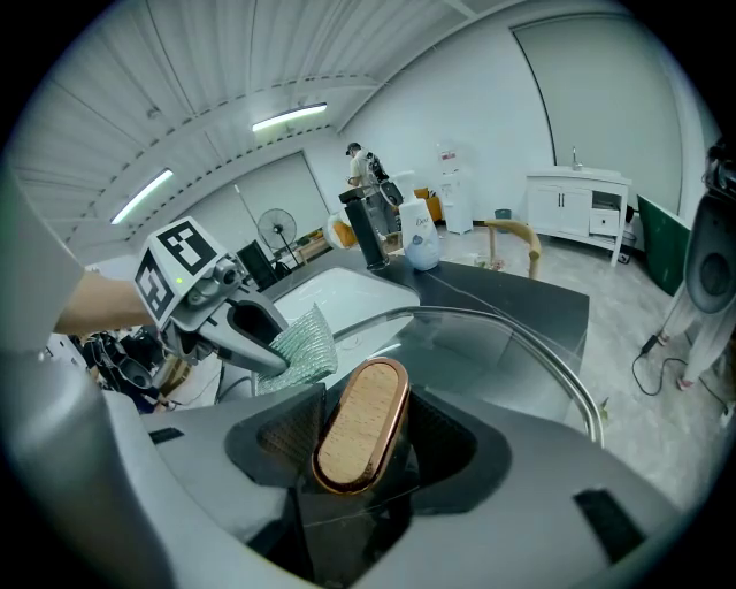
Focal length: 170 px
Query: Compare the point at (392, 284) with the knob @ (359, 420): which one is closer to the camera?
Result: The knob @ (359, 420)
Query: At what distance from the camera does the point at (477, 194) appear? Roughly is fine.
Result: 206 cm
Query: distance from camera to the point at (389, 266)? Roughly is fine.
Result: 39 cm
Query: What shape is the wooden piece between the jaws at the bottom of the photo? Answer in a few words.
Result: A long oval with rounded ends
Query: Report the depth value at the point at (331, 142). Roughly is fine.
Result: 315 cm
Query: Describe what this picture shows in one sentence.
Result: A gripper holds the wooden-topped handle of a glass lid over a dark table, while a second gripper with black-and-white markers holds a pale green cloth or sponge in a white-walled room.
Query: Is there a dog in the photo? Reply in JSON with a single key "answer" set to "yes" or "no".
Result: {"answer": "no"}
